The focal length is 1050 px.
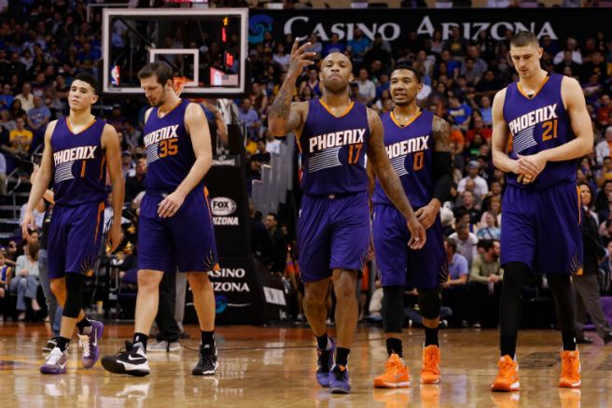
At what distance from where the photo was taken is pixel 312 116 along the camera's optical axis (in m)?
6.79

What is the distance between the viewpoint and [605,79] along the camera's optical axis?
22.9 metres

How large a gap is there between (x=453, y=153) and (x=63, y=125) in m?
12.0

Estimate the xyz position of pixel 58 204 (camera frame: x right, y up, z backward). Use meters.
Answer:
(-1.87, -0.01, -7.92)

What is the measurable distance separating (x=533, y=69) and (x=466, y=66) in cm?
1677

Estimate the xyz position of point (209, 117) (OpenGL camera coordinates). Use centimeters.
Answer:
(-125, 112, -1359)

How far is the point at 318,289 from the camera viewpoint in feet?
22.4

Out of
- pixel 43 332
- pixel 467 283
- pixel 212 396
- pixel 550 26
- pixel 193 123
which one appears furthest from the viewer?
pixel 550 26

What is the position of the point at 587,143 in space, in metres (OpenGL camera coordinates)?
(1.78, 0.38, -6.65)

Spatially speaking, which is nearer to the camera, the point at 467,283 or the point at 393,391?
the point at 393,391

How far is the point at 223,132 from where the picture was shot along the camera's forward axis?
33.6 feet

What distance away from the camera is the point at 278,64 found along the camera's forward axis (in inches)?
939

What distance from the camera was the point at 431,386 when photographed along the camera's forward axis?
6.88 m

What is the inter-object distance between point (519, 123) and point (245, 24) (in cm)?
732

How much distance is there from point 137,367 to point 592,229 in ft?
21.8

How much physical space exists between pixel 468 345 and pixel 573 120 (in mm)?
4667

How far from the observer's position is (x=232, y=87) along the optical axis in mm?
13484

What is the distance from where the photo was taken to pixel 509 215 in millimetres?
6805

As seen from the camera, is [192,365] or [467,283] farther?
[467,283]

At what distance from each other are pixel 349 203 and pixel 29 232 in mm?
3057

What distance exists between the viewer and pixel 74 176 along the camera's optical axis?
786 cm

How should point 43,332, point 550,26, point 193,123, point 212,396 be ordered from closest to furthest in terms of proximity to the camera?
point 212,396, point 193,123, point 43,332, point 550,26

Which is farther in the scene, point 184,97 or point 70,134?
point 184,97
